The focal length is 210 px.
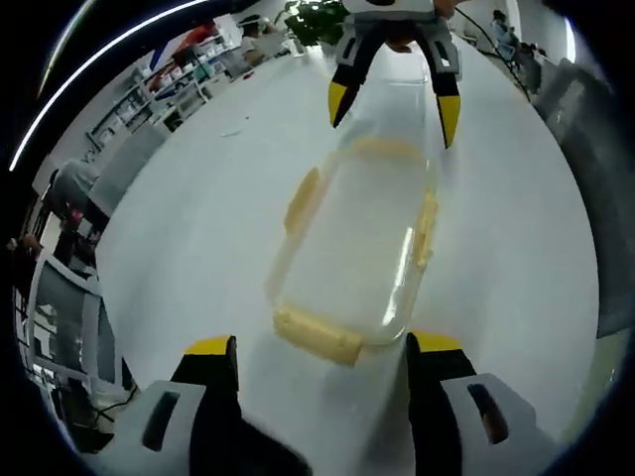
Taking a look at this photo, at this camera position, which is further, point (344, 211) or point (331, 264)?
point (344, 211)

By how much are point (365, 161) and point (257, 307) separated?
17.7cm

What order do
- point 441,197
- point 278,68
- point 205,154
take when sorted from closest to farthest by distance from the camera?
point 441,197
point 205,154
point 278,68

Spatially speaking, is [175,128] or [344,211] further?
[175,128]

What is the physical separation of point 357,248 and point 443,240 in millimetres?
69

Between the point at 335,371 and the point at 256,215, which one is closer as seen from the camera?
the point at 335,371

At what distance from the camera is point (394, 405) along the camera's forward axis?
0.100 m

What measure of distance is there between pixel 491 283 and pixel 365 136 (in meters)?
0.208

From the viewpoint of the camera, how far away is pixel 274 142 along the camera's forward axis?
11.12 inches

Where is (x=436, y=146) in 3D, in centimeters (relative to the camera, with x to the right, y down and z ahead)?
(12.7, -10.4, 19.3)

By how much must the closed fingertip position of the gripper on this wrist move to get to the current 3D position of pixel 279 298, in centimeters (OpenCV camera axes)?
(-3.2, -0.3, 3.8)

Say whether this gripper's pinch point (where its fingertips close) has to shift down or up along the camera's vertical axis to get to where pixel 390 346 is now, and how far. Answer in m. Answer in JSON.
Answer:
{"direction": "down", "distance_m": 0.021}

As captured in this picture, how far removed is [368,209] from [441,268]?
0.258ft

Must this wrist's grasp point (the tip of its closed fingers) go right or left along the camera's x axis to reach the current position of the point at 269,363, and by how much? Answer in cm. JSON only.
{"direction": "left", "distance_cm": 3.8}

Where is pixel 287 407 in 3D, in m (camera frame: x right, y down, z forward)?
(-0.026, 0.123, 0.117)

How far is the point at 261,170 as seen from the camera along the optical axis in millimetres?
256

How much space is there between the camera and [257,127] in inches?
13.14

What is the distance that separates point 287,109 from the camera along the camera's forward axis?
0.339 meters

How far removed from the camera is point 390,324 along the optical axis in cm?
12.9

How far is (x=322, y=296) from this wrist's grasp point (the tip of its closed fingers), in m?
0.030

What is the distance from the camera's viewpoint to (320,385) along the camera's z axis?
121 millimetres

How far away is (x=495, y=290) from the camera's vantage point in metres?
0.113

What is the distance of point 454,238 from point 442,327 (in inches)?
2.75

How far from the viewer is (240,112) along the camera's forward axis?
1.399ft

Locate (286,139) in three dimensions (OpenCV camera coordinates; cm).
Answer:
(-5.2, -14.5, 27.7)

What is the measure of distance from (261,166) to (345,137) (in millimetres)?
116

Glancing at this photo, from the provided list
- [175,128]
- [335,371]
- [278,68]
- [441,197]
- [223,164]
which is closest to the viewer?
[335,371]
